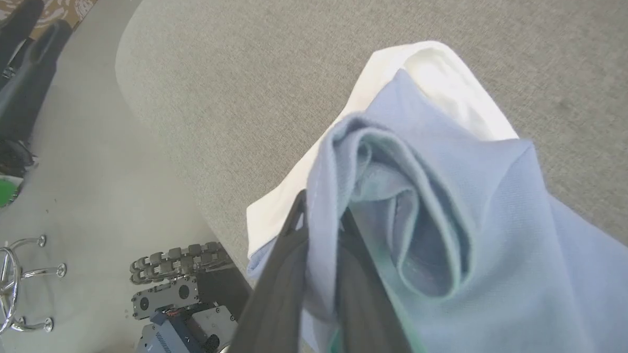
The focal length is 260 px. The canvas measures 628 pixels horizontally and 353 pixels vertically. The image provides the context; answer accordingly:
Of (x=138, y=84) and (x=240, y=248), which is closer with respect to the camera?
(x=240, y=248)

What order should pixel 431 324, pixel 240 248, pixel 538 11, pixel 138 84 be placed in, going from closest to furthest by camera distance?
pixel 431 324 → pixel 538 11 → pixel 240 248 → pixel 138 84

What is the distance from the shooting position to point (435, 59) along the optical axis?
159 mm

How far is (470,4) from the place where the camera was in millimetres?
181

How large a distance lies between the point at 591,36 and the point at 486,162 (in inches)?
4.63

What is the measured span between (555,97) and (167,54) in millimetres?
374

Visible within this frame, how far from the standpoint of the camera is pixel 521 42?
16.6cm

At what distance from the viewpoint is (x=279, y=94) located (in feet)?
0.749

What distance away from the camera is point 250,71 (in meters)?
0.247

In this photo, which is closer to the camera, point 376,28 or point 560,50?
point 560,50

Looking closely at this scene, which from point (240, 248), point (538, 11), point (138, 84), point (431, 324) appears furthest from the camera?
point (138, 84)

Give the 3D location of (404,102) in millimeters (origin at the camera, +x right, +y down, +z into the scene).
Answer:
(54, -44, 155)

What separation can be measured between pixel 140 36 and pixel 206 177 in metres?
0.255

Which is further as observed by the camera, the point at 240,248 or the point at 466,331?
the point at 240,248

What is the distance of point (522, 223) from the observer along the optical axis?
13.6cm

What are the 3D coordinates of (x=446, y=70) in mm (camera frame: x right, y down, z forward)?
(81, -65, 158)

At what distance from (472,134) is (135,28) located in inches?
17.83

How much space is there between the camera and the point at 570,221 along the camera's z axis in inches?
5.35

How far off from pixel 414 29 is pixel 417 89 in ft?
0.221

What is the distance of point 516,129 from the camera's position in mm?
158

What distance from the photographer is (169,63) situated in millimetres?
304

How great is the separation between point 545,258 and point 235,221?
0.218m

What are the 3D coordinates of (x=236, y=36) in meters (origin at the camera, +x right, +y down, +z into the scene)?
(-0.080, -0.145, 0.263)
